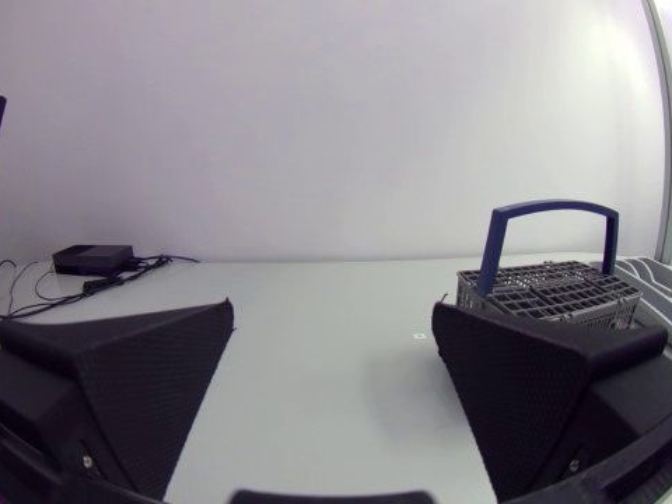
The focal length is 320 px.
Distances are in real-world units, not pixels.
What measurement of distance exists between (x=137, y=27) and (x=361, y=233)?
88.4cm

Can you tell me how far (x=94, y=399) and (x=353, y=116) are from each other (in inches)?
30.38

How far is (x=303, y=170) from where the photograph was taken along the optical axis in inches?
29.62

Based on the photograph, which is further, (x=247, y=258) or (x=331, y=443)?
(x=247, y=258)

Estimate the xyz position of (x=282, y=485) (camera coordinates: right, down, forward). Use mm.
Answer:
(-44, 198, 212)

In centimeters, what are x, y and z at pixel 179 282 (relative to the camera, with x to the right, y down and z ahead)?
(-35.2, 7.3, 65.6)

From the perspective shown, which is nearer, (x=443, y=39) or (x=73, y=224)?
(x=443, y=39)

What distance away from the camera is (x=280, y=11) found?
2.061ft

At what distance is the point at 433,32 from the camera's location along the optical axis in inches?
25.96

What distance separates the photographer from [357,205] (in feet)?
2.57

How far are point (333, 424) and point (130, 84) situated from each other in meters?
0.92

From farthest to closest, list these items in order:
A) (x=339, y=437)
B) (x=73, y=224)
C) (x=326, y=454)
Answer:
(x=73, y=224) → (x=339, y=437) → (x=326, y=454)

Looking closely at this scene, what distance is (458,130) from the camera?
73.9 cm

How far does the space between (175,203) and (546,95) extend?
1.11 meters

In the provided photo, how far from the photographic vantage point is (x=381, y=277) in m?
0.69

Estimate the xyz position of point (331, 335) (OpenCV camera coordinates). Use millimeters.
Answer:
(-7, 125, 464)

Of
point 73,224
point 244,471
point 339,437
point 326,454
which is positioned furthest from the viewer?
point 73,224

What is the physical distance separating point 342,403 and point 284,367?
0.10 meters

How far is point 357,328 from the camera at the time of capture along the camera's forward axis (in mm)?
485

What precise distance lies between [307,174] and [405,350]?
498 millimetres

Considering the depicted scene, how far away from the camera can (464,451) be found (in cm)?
23.7

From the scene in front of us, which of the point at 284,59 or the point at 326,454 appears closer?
the point at 326,454

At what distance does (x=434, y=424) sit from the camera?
279mm
